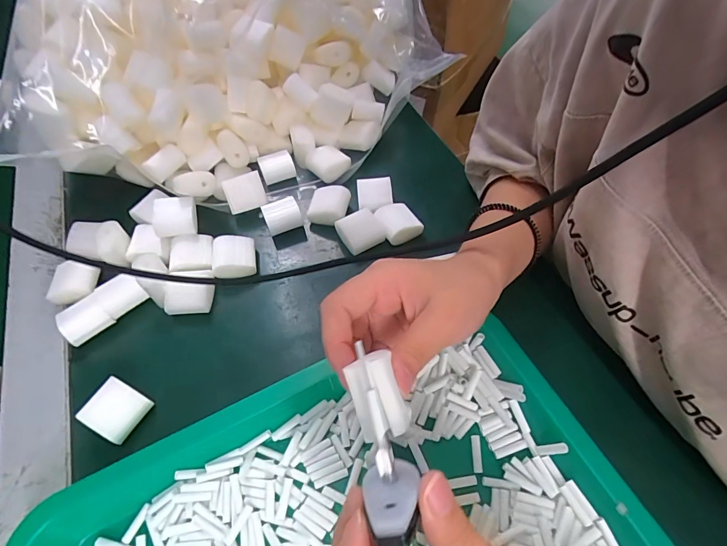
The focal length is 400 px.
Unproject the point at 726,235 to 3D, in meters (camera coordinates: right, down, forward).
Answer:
(0.169, -0.017, 0.186)

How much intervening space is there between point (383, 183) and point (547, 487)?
10.98 inches

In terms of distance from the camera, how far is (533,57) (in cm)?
26.7

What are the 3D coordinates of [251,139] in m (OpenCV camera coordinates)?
(-0.116, -0.138, 0.413)

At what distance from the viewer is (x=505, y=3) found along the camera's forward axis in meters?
0.945

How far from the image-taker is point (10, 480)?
0.892 ft

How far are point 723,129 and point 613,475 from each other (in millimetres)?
191

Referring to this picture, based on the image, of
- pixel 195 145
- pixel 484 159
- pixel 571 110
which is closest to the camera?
pixel 571 110

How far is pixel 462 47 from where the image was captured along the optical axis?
777 mm

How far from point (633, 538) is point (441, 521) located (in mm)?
159

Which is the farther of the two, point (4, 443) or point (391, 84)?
point (391, 84)

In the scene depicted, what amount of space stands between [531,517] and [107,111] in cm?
45.0

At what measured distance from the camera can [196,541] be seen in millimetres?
241

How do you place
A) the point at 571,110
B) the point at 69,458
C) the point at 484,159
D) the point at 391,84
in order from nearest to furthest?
1. the point at 571,110
2. the point at 69,458
3. the point at 484,159
4. the point at 391,84

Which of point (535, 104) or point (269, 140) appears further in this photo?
point (269, 140)

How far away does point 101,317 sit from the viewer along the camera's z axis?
31.5cm

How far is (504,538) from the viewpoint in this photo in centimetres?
23.2

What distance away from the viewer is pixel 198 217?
36.4 cm

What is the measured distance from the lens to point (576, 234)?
10.15 inches

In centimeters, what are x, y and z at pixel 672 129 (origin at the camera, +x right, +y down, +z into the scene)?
(13.8, -6.4, 17.8)

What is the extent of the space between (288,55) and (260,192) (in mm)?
165

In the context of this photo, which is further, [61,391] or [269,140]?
[269,140]

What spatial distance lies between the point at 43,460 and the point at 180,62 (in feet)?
1.165
